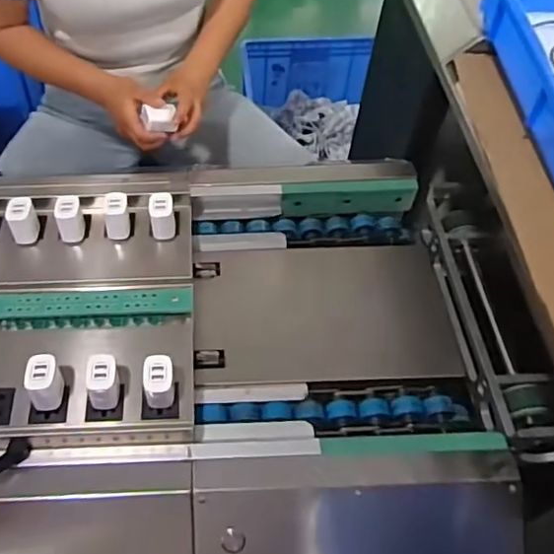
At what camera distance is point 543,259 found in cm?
59.1

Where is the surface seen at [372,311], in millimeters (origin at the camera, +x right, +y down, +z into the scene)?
(135, 50, 882)

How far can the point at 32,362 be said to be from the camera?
0.591 meters

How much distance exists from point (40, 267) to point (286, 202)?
0.358 meters

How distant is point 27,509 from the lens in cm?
68.9

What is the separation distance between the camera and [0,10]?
80.0 centimetres

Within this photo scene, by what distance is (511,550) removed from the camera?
25.67 inches

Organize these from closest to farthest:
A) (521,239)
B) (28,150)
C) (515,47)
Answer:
1. (521,239)
2. (515,47)
3. (28,150)

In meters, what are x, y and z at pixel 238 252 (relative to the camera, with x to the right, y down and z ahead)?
(-0.056, -0.034, 0.823)

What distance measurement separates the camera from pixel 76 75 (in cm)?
83.7

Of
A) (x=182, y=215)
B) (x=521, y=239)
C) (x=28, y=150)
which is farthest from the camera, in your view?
(x=28, y=150)

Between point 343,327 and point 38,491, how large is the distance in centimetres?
45.5

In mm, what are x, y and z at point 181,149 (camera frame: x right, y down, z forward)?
(-178, -238, 1082)

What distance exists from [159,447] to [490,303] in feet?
1.562

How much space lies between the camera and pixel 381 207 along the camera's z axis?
2.906 feet

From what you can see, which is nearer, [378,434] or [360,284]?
[378,434]

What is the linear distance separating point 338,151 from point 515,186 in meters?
1.106

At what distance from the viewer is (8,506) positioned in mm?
674

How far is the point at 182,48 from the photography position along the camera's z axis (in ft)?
3.173

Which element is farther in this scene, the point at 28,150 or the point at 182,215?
the point at 28,150

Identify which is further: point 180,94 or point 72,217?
point 180,94

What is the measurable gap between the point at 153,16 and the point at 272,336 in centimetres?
52.8

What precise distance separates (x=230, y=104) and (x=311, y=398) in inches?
22.61
